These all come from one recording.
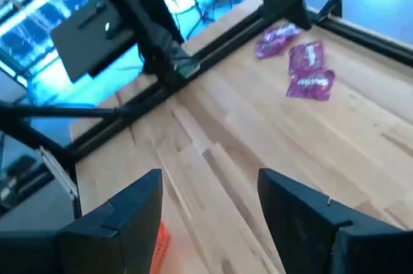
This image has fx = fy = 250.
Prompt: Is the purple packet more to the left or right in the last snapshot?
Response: right

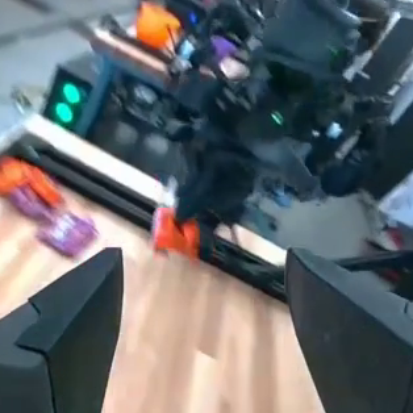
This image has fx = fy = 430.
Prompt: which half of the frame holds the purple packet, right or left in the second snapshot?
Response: left

